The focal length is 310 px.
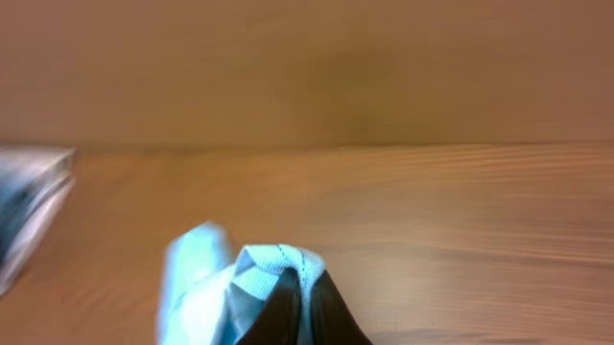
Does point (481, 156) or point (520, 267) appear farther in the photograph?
point (481, 156)

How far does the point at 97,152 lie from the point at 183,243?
26.7cm

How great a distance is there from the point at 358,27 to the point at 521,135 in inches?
11.53

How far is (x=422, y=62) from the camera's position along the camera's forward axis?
13.20 inches

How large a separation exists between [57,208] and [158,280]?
0.900 ft

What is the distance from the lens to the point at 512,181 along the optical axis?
419 mm

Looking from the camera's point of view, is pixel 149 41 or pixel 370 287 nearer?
pixel 149 41

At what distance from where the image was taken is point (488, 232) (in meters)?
0.40

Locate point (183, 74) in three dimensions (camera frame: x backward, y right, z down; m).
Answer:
(-0.373, -0.145, -0.117)

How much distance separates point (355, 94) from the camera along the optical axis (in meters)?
0.39

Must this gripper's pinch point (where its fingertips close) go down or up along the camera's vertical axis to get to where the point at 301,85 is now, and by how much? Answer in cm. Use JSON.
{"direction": "up", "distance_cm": 13.9}

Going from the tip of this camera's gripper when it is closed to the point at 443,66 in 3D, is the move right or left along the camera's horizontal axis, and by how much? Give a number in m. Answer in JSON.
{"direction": "right", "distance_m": 0.153}

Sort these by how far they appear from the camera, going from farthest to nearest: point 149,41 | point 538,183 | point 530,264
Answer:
point 538,183 > point 530,264 > point 149,41

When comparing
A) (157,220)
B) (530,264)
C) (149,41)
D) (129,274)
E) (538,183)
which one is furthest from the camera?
(157,220)

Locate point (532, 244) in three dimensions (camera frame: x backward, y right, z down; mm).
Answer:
(-378, 280, 90)

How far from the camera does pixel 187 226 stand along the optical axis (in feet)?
1.60

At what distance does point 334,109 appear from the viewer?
1.353ft

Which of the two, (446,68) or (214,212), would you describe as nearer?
(446,68)

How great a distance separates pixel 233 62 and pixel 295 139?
16.1 cm

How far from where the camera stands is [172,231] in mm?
488

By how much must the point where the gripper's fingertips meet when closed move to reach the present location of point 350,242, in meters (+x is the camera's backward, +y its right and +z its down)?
(-0.329, 0.063, 0.063)

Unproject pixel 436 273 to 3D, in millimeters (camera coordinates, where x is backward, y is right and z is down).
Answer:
(-384, 164, 127)

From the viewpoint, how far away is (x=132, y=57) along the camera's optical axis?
1.162ft

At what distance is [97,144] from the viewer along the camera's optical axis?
0.54m

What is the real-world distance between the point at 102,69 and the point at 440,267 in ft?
1.58

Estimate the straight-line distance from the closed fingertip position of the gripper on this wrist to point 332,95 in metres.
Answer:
0.32

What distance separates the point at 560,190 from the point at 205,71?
18.63 inches
